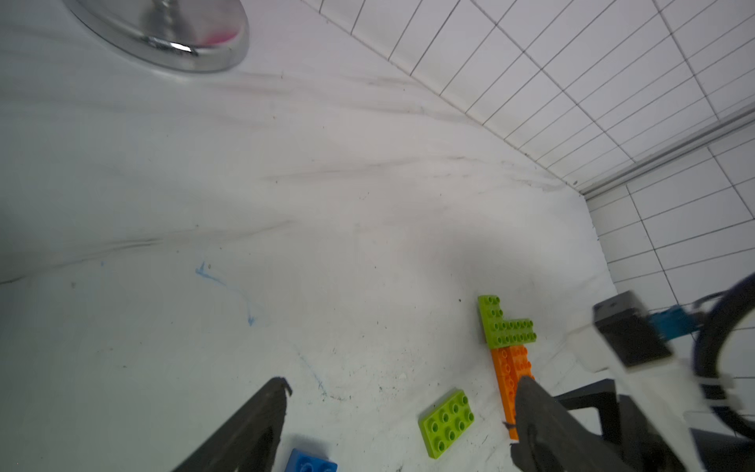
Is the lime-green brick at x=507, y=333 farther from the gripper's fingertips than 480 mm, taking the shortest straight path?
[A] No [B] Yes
A
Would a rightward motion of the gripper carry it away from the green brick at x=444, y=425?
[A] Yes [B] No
B
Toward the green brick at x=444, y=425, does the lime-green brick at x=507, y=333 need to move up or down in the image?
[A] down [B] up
A
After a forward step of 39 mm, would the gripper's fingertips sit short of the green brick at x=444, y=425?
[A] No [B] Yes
B
